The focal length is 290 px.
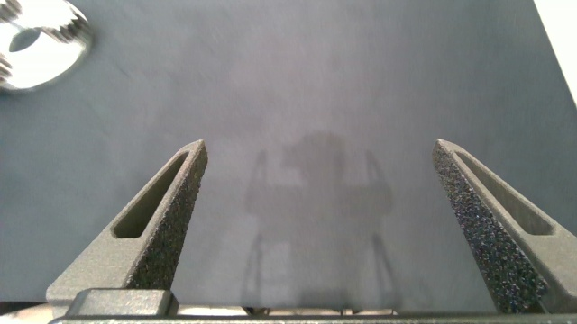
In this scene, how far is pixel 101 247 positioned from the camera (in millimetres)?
73

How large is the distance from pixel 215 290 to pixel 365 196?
15.8 centimetres

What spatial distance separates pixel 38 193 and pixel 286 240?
0.252 m

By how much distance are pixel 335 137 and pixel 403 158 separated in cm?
7.0

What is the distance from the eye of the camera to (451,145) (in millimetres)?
117

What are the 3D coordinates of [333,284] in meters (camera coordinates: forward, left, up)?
(0.247, -0.034, -0.104)

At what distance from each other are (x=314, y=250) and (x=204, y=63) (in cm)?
24.5

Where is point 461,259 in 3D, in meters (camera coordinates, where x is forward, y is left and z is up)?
(0.251, -0.146, -0.084)

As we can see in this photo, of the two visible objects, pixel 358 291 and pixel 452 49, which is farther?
pixel 452 49

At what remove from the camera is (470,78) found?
0.322 metres

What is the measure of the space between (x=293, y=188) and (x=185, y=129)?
0.435 feet

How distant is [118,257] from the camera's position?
2.78 inches

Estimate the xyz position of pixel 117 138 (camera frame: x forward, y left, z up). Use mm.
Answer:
(309, 186, 26)

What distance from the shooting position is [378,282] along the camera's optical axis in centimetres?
24.7

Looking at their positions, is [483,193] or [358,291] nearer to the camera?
[483,193]

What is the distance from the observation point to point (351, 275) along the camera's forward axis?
0.250 meters

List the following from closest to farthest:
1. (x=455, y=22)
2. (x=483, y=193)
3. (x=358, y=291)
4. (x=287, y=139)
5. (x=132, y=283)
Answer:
(x=132, y=283) → (x=483, y=193) → (x=358, y=291) → (x=287, y=139) → (x=455, y=22)

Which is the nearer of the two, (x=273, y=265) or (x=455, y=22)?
(x=273, y=265)

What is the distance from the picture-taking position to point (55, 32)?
0.333 meters

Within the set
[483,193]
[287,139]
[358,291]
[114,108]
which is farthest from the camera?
[114,108]

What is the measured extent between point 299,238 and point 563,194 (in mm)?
247

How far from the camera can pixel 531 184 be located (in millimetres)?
274

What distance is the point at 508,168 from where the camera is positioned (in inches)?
11.04
